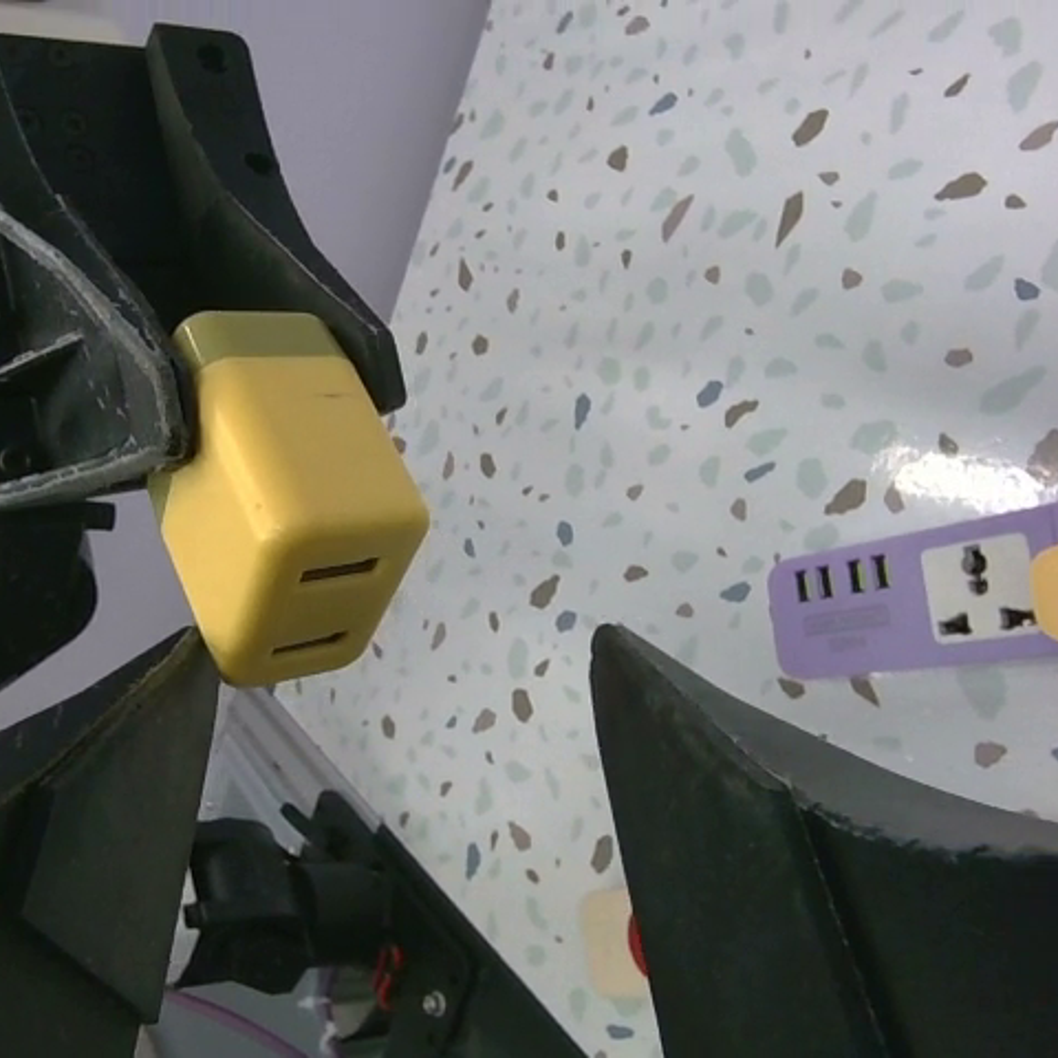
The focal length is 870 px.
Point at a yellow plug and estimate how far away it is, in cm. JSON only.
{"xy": [294, 523], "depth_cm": 11.1}
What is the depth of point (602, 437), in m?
0.496
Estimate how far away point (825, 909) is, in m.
0.065
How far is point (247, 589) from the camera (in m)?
0.117
